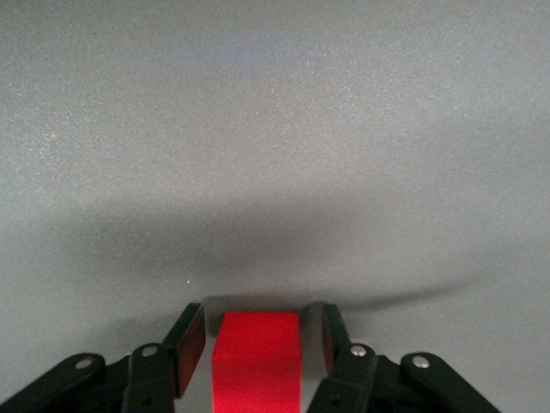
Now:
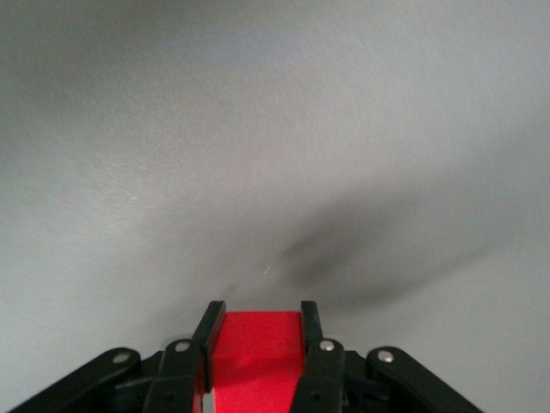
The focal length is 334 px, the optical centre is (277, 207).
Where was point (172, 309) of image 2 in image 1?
[42, 292]
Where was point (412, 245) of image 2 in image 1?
[362, 320]
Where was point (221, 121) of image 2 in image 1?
[198, 86]
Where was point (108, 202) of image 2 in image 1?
[11, 125]
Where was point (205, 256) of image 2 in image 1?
[112, 242]
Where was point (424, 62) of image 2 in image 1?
[453, 120]
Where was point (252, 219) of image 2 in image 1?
[189, 219]
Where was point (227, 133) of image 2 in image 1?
[200, 104]
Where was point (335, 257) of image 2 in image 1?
[270, 302]
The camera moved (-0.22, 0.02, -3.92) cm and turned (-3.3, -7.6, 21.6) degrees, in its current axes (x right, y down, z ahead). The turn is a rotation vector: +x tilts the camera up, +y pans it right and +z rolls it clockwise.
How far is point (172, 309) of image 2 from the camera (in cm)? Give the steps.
In image 1: (42, 292)
Lens distortion: small
Corrected for the turn = (42, 292) rotated by (3.3, 7.6, -21.6) degrees = (144, 332)
Disparity in x = 144 - 172 = -28 px
Pixels from centre = 144 - 277 = -133 px
Depth = (focal length * move right - pixels from centre * move ahead) / disparity = (334 * (-0.22) - (-133) * (-3.92)) / (-28) = (-73.48 - 521.36) / (-28) = -594.84 / (-28) = 21.2 cm
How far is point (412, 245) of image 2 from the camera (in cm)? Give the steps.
In image 1: (362, 320)
Lens distortion: small
Corrected for the turn = (362, 320) rotated by (3.3, 7.6, -21.6) degrees = (443, 256)
Disparity in x = 443 - 412 = 31 px
Pixels from centre = 443 - 277 = 166 px
Depth = (focal length * move right - pixels from centre * move ahead) / disparity = (334 * (-0.22) - 166 * (-3.92)) / 31 = (-73.48 - (-650.72)) / 31 = 577.24 / 31 = 18.6 cm
